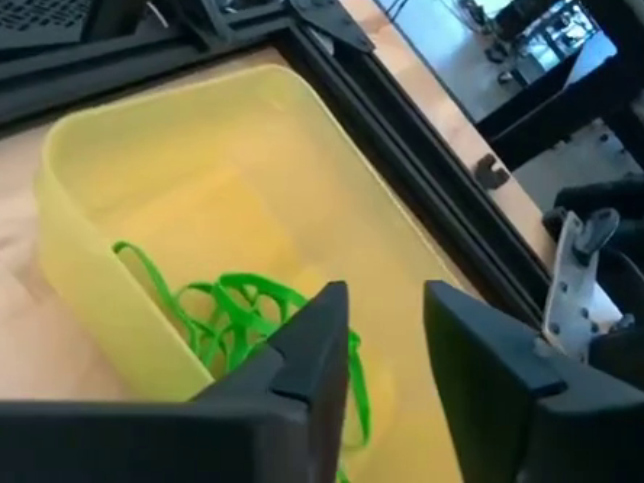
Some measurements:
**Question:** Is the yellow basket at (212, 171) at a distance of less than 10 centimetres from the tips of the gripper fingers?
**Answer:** Nope

